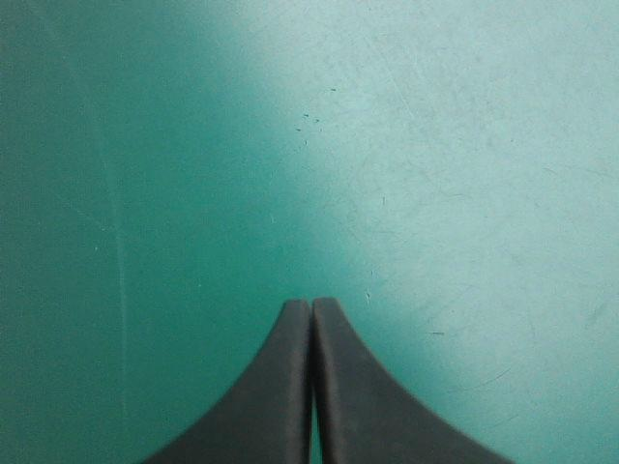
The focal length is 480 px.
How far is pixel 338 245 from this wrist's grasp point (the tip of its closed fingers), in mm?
212

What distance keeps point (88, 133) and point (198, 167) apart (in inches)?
4.00

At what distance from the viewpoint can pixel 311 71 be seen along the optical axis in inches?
14.42

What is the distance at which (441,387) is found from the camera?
0.30 meters

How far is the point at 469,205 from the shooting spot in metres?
0.32

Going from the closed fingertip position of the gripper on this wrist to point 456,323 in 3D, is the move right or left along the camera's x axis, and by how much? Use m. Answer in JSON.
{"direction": "right", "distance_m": 0.094}

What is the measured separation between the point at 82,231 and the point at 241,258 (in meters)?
0.13

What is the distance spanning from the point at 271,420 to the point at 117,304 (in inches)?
12.43

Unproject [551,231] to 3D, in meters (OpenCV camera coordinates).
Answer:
(0.157, 0.015, 0.309)

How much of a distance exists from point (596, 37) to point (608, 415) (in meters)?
0.25

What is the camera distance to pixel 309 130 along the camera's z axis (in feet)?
1.16

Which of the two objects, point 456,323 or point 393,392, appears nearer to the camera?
point 393,392

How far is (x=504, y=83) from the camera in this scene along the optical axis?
34.0cm

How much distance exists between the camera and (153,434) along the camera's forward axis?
0.33 m

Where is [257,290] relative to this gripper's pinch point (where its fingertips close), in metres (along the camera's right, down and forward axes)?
(-0.035, 0.026, 0.216)

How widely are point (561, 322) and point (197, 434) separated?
287 mm

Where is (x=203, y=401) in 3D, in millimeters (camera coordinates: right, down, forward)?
(-69, 131, 325)

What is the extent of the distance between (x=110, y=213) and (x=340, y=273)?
18.3 centimetres

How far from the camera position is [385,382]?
0.08m

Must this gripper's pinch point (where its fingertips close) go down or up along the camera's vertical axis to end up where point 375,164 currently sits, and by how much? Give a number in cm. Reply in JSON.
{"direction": "up", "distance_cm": 6.3}

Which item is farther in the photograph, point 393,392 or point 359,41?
point 359,41

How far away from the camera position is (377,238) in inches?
12.85

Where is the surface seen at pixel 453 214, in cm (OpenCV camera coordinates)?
(9.9, 0.4, 32.3)

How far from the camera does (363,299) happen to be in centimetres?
31.9

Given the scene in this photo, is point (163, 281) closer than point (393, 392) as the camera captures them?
No
